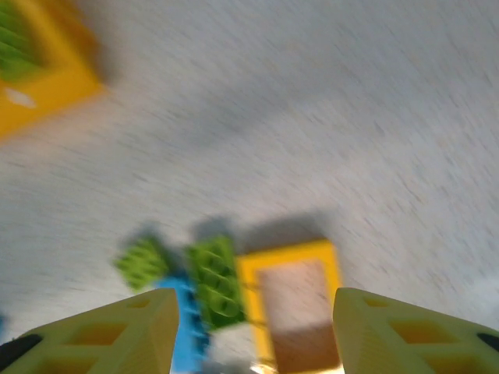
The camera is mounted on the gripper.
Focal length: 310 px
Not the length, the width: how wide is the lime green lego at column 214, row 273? 0.030 metres wide.
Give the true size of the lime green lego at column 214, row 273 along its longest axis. Maybe 0.061 metres.
